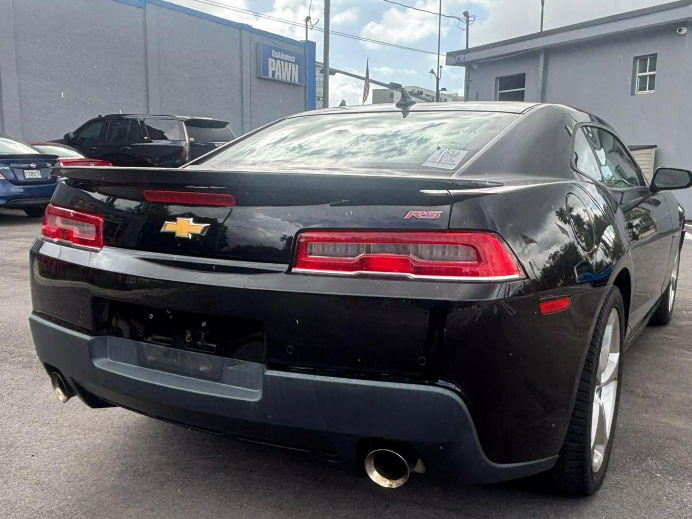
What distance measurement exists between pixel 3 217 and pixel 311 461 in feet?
36.7

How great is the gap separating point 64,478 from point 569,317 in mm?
1979

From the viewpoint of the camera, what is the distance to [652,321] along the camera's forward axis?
5.38 metres

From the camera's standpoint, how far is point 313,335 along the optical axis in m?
2.04

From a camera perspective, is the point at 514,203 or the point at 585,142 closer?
the point at 514,203

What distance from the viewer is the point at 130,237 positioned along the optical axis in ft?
7.86

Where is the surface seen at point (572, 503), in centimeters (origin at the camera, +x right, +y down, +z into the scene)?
(83, 89, 257)

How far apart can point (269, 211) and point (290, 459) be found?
3.94 feet

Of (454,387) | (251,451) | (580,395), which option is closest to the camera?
(454,387)

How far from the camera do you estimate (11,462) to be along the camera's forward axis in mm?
2870

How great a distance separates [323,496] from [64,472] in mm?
1040

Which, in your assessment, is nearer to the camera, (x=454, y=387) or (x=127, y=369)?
(x=454, y=387)

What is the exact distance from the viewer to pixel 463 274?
77.2 inches

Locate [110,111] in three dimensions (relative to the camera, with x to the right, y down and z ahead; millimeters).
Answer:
(-6697, -4200, 20743)

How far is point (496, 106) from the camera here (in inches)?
126

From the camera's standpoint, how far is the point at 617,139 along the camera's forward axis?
422 centimetres

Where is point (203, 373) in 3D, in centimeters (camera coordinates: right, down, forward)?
(-45, 36, 225)

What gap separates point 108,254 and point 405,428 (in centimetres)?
117

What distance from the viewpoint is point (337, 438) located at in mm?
2060

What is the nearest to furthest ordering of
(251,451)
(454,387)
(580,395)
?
(454,387) → (580,395) → (251,451)

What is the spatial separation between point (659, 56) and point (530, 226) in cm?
1420

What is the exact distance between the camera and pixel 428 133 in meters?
2.96

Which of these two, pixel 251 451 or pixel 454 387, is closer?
pixel 454 387
